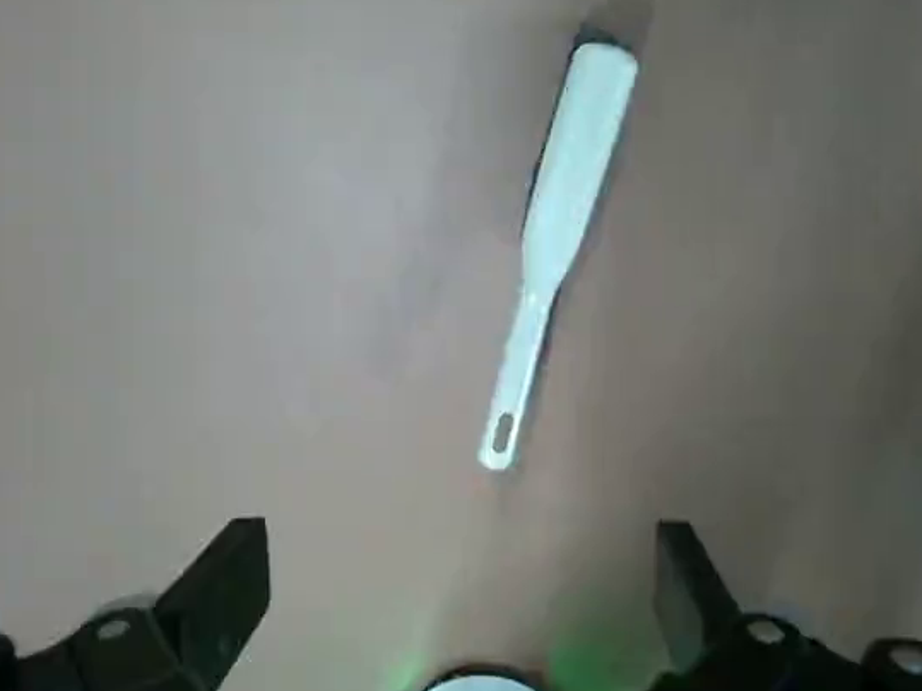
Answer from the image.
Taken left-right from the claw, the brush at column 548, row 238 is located 0.03 m right.
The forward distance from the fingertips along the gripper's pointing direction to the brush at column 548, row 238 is 0.28 m.
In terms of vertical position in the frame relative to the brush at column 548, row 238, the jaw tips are further down.
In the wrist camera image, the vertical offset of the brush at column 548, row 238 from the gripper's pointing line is 0.07 m up.
